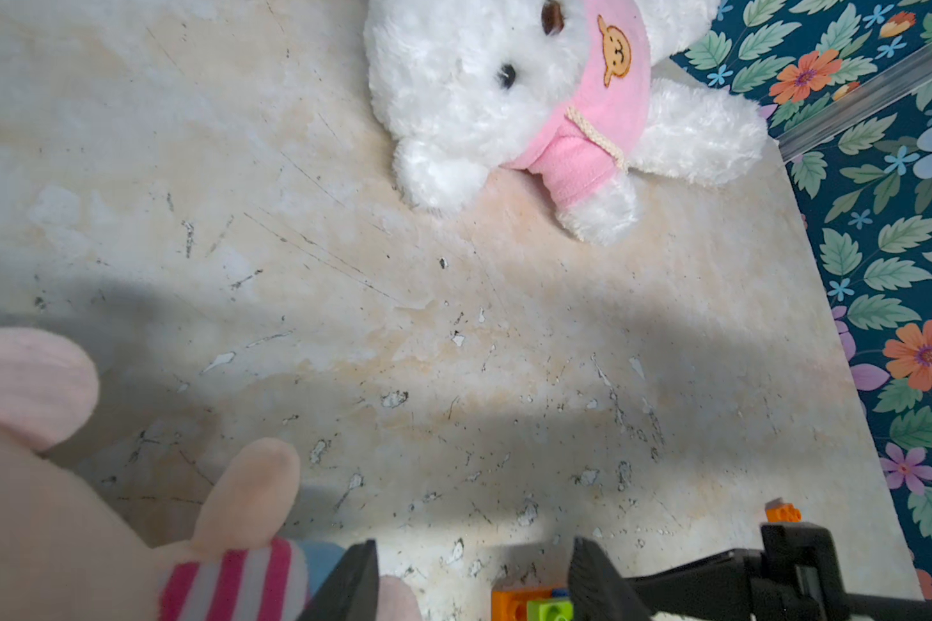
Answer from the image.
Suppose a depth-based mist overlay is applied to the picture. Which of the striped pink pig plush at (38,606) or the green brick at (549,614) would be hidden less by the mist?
the striped pink pig plush
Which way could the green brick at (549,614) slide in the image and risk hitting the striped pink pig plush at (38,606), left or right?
left
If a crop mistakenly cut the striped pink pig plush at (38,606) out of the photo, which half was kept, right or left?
right
